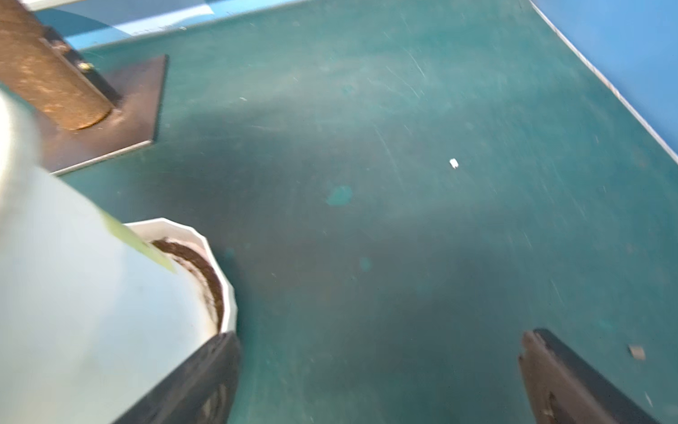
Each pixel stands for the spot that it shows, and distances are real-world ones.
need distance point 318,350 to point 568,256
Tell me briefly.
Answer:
Roughly 167 mm in a straight line.
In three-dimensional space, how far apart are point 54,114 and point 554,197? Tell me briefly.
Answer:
They're about 450 mm apart.
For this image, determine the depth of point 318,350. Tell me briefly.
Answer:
The depth is 191 mm.
